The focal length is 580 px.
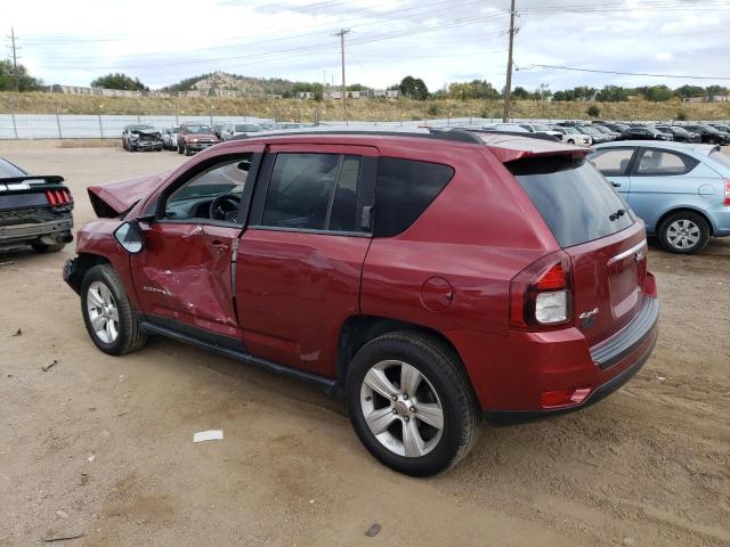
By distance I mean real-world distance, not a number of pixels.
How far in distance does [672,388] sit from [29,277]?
7359mm

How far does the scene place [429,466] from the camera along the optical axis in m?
3.05

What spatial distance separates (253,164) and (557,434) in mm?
2539

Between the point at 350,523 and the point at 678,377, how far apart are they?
282 centimetres

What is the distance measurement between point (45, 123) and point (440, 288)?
163 feet

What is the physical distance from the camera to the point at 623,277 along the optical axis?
3102 mm

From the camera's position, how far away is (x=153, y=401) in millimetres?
4082

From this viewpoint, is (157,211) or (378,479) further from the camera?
(157,211)

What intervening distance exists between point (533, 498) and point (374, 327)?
1.20 meters

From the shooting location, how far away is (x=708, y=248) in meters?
8.80

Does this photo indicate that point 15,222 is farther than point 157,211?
Yes

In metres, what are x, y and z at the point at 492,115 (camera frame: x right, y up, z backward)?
(16.56, 20.57, -75.44)

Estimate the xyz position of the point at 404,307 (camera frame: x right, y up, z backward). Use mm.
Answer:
(197, -169, -2902)

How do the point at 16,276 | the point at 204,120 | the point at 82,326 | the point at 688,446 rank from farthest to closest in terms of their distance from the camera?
the point at 204,120, the point at 16,276, the point at 82,326, the point at 688,446

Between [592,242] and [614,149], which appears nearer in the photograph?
[592,242]

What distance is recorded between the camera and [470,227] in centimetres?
280

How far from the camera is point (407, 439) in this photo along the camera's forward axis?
311 centimetres

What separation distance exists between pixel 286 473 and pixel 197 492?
478mm

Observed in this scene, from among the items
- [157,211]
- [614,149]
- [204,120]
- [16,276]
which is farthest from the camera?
[204,120]

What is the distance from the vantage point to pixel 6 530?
9.19 feet

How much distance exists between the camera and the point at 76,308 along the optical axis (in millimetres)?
6176

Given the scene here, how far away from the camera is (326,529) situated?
278cm

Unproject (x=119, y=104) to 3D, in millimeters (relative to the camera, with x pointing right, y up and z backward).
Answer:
(-27344, 18843, -64438)
